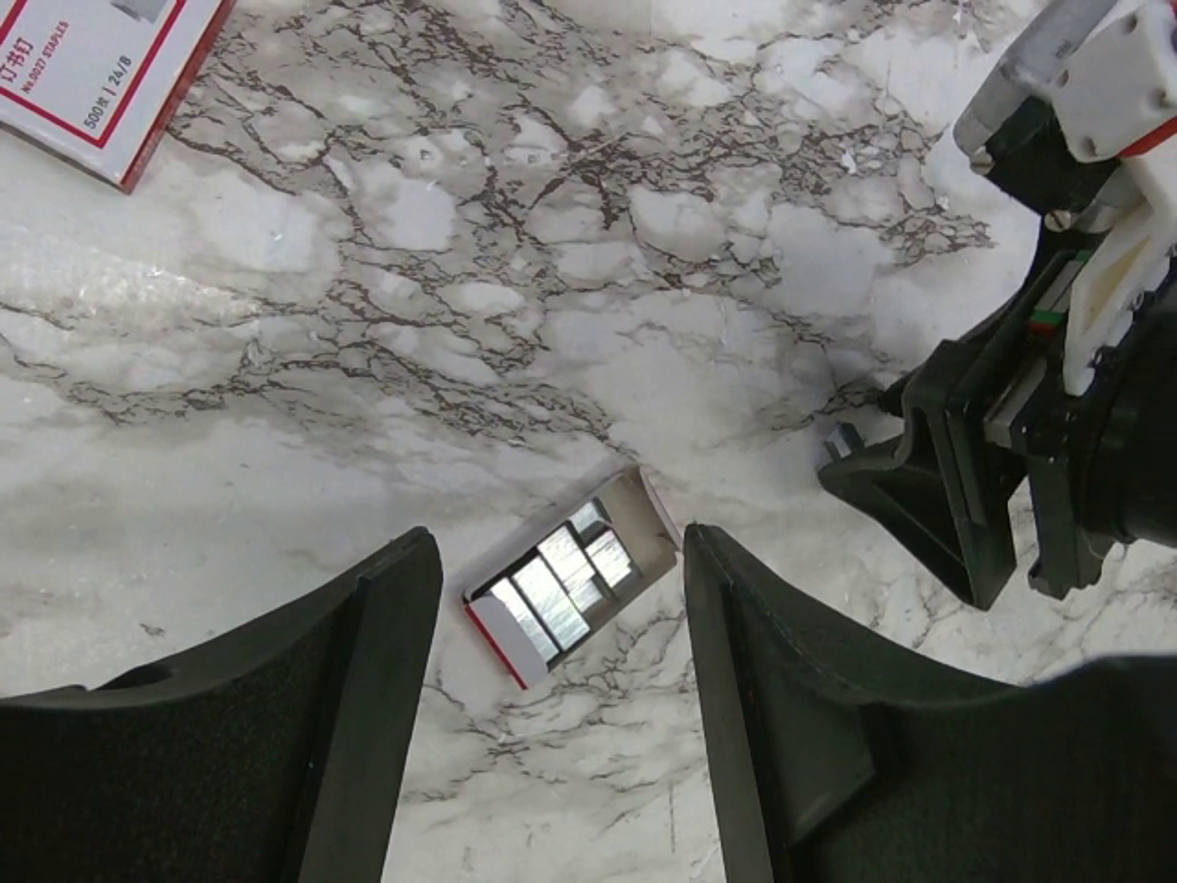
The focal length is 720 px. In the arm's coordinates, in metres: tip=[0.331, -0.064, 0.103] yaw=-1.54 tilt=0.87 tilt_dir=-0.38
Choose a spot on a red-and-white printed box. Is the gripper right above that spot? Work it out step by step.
Red-and-white printed box: pixel (96, 72)
Spot straight below the gripper: (451, 486)
Offset right in the image ≈ -0.087 m
Offset up in the image ≈ 0.107 m
Image right, in the arm's axes = (cos(yaw), sin(yaw)) = (cos(-1.54), sin(-1.54)) = (0.031, -1.000)
Image up, in the arm's axes = (-sin(yaw), cos(yaw)) = (1.000, 0.031)
Move = offset right × image right + offset up × image up = -0.087 × (0.031, -1.000) + 0.107 × (1.000, 0.031) = (0.104, 0.090) m
Goal = tip + move = (0.331, -0.064) + (0.104, 0.090) = (0.435, 0.026) m
Length of the move = √(0.104² + 0.090²) = 0.138 m
Lined up (within 0.02 m)? 0.138 ≥ 0.02, so no
